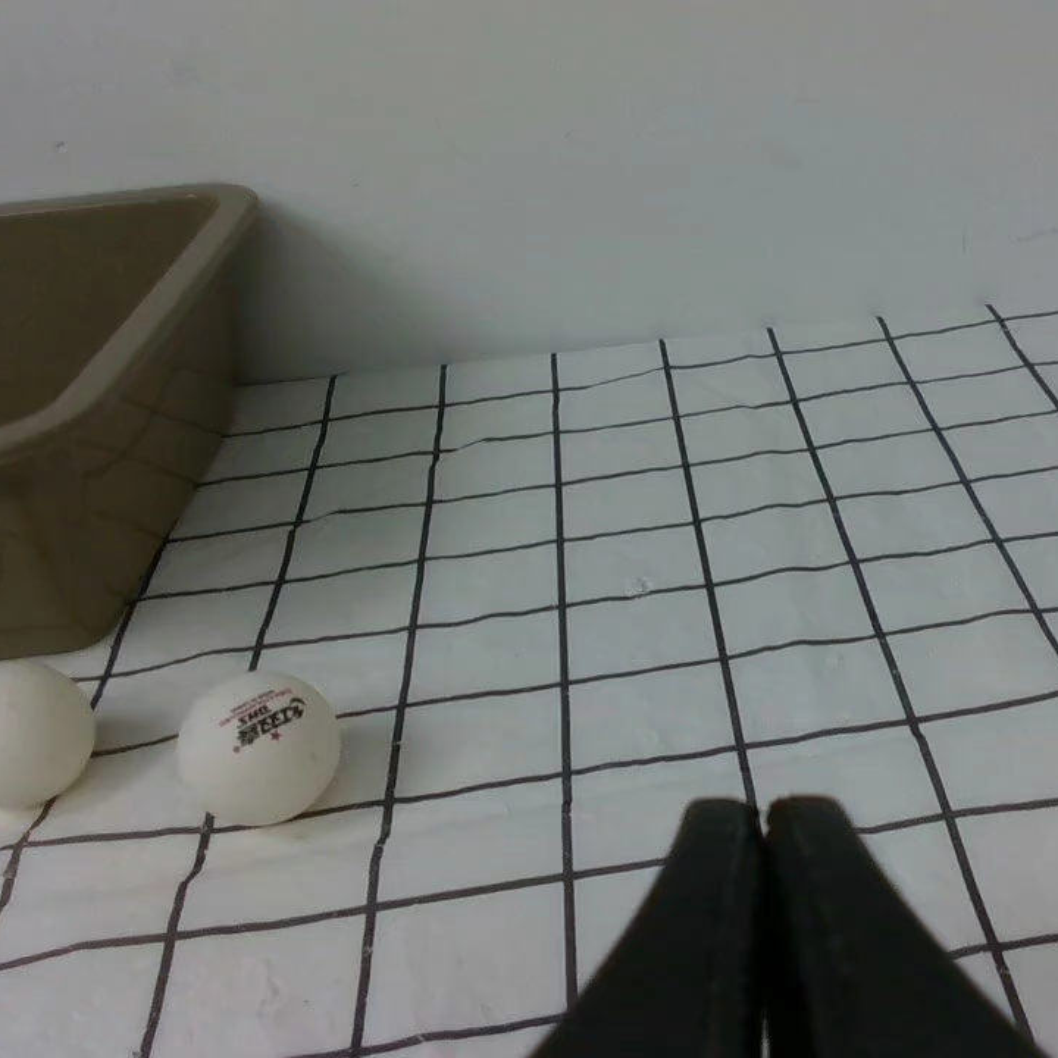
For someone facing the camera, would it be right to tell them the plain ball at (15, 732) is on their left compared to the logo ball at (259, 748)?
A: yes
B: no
B
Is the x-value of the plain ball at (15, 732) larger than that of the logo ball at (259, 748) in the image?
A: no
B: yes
A
